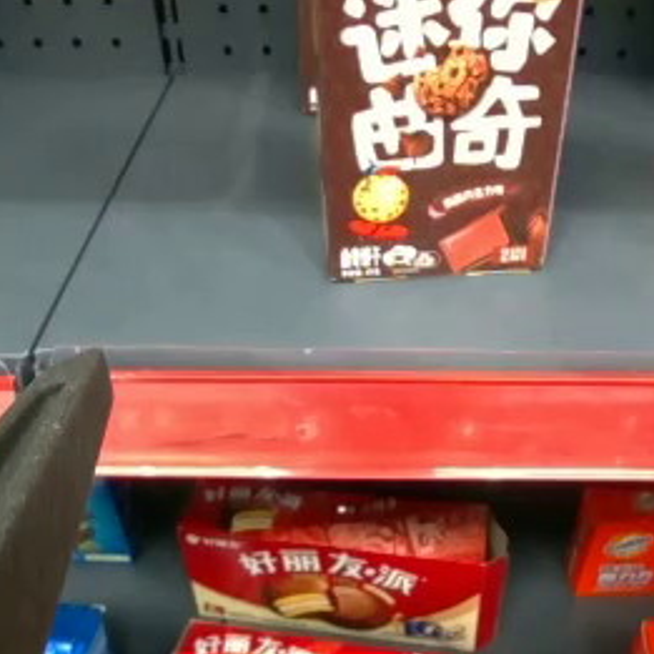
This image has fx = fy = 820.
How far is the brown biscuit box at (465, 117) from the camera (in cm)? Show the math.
Real size ≈ 8.8 cm
Edge pixels: (321, 117), (565, 117)
Size in pixels = 565 − 321 = 244 px
Distance = focal length × real size ÷ size in pixels = 820 × 8.8 ÷ 244 = 29.6 cm
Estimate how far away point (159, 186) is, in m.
0.390
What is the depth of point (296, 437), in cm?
29.8
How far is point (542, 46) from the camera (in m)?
0.279
